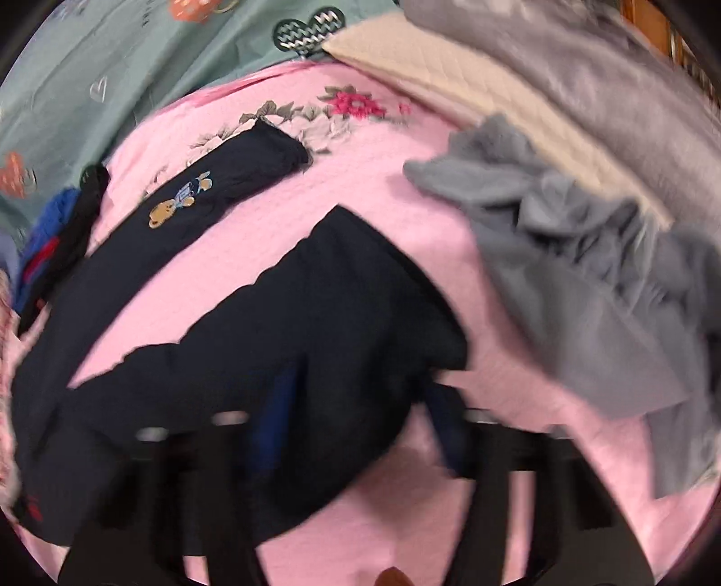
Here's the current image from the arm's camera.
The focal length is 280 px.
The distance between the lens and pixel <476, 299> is 143 millimetres.
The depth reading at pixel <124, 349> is 165 millimetres.
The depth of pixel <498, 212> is 160 millimetres.
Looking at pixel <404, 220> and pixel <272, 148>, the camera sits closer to pixel <404, 220>.
